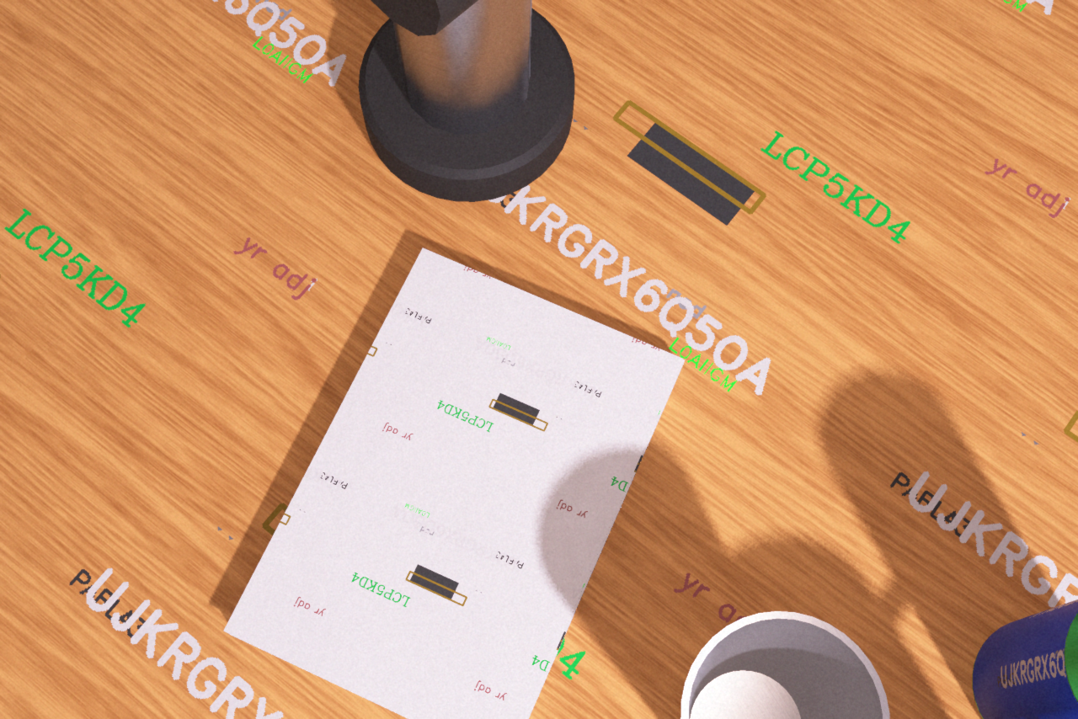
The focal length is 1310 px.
The depth of the spot at (x=672, y=112) is 74 cm.
The straight-line distance between the spot at (x=672, y=112) and the spot at (x=437, y=718) is 35 cm.
The camera's distance to the spot at (x=86, y=336) comes out to 69 cm.
Seen from the camera, the spot at (x=437, y=718) lies at a depth of 62 cm.
From the viewpoint of this photo, the spot at (x=482, y=120) is 68 cm away.
